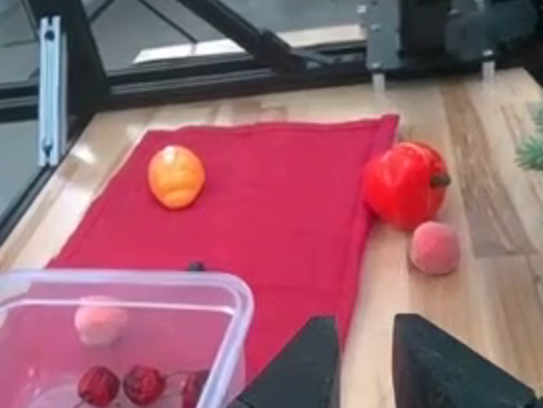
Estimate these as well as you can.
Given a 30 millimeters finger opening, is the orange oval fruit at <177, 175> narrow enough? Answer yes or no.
no
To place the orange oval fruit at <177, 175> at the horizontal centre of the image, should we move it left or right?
right
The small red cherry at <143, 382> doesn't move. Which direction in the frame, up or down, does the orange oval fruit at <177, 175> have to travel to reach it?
down
